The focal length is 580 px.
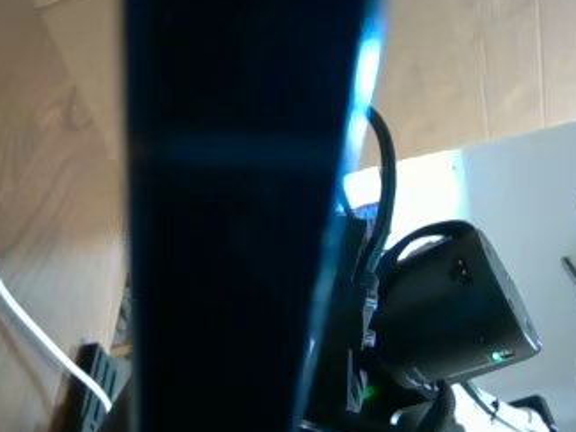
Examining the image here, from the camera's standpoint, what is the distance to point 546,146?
392.0 centimetres

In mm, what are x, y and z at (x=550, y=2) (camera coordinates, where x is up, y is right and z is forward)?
(279, 336, 801)

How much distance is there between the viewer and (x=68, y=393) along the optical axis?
24.80 inches

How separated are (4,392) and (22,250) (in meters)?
0.159

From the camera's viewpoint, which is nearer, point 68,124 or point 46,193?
point 46,193

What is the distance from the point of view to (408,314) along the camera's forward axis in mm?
269

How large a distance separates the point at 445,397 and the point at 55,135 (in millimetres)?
642

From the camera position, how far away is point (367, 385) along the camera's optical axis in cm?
27.0

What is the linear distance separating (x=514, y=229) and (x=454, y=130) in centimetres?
355.1

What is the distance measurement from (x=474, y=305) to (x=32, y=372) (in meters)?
0.480

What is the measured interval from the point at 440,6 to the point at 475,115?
17.5cm

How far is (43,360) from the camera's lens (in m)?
0.595

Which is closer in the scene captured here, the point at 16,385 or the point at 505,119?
the point at 16,385

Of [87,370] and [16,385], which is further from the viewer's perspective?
[87,370]

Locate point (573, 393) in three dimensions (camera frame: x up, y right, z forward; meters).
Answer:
(-1.365, 2.156, 4.873)

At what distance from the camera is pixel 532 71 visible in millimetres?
852

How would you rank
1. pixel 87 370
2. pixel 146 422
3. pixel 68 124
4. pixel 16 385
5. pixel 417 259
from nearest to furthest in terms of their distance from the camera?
1. pixel 146 422
2. pixel 417 259
3. pixel 16 385
4. pixel 87 370
5. pixel 68 124

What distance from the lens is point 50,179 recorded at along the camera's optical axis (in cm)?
70.9

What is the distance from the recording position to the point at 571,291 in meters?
4.464

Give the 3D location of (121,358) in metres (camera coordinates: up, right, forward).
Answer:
(-0.190, -0.222, 0.748)

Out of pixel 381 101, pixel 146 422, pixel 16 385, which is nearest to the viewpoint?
pixel 146 422

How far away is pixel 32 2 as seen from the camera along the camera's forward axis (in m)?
0.784

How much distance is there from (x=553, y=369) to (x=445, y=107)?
176.28 inches
